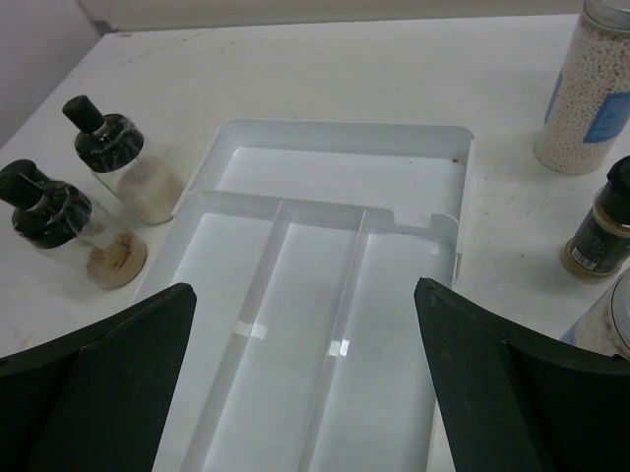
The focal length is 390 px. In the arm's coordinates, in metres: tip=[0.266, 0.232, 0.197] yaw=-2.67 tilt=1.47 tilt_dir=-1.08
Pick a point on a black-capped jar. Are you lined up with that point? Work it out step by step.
Black-capped jar: at (596, 253)
Spot straight below the gripper: (365, 393)
Gap right in the image: about 0.175 m
Gap up in the image: about 0.076 m
Image right, in the arm's axes = (cos(yaw), sin(yaw)) = (cos(-2.67), sin(-2.67)) = (-0.891, -0.454)
Image up, in the arm's axes = (-sin(yaw), cos(yaw)) = (0.454, -0.891)
Move = gap right * image right + gap up * image up = 0.175 * (-0.891, -0.454) + 0.076 * (0.454, -0.891) = (-0.121, -0.147) m
New position = tip + move = (0.266, 0.232) + (-0.121, -0.147) = (0.145, 0.085) m
Length of the move = sqrt((-0.121)^2 + (-0.147)^2) = 0.190 m
Lined up (within 0.02 m)? 0.190 >= 0.02, so no
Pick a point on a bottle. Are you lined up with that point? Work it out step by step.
Bottle: at (121, 157)
Spot straight below the gripper: (365, 393)
Gap right in the image: about -0.196 m
Gap up in the image: about 0.194 m
Image right, in the arm's axes = (cos(yaw), sin(yaw)) = (cos(-2.67), sin(-2.67)) = (-0.891, -0.454)
Image up, in the arm's axes = (-sin(yaw), cos(yaw)) = (0.454, -0.891)
Move = gap right * image right + gap up * image up = -0.196 * (-0.891, -0.454) + 0.194 * (0.454, -0.891) = (0.263, -0.084) m
New position = tip + move = (0.266, 0.232) + (0.263, -0.084) = (0.529, 0.148) m
Length of the move = sqrt(0.263^2 + (-0.084)^2) = 0.276 m
Lined up (within 0.02 m)? 0.276 >= 0.02, so no
